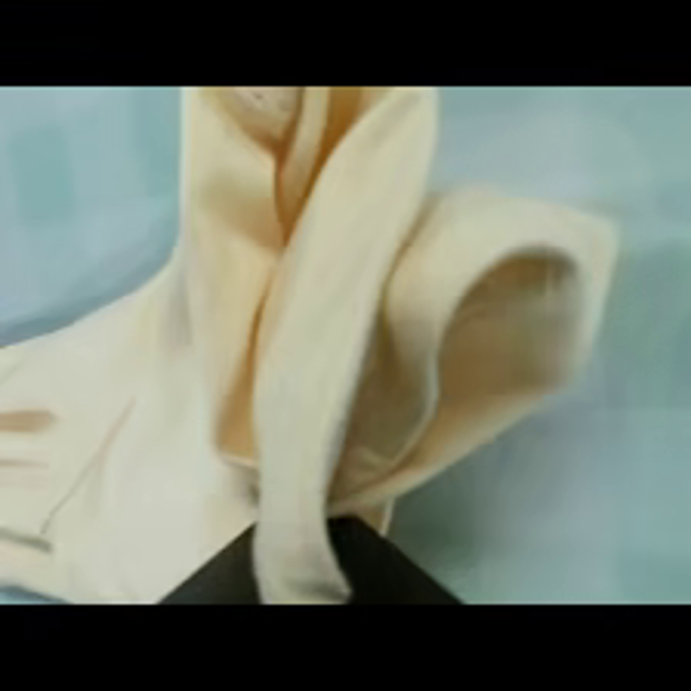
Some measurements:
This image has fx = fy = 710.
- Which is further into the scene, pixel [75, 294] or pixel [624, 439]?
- pixel [75, 294]
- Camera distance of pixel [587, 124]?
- 171 millimetres
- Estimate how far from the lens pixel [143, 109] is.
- 252 millimetres
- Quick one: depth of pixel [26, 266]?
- 312 millimetres
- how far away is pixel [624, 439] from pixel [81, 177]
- 217 millimetres
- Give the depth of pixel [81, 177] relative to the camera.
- 279 millimetres
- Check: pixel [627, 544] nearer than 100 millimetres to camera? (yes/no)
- no
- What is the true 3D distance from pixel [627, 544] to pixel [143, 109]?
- 210 millimetres
